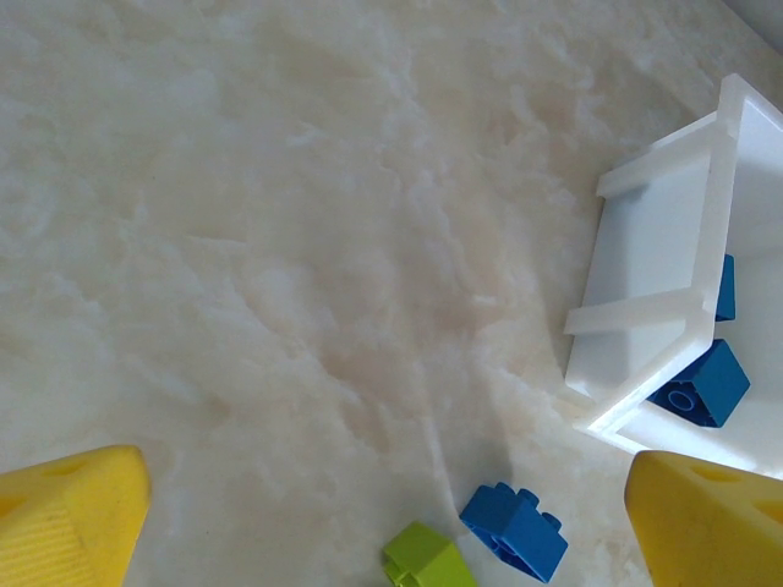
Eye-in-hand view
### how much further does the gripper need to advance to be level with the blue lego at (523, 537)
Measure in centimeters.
6.4 centimeters more.

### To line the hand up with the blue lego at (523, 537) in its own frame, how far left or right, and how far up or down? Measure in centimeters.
Go 5.6 centimeters right and 10.2 centimeters down.

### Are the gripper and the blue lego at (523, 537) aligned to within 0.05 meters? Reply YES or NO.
NO

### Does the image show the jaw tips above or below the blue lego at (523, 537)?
In the image, the jaw tips are above the blue lego at (523, 537).

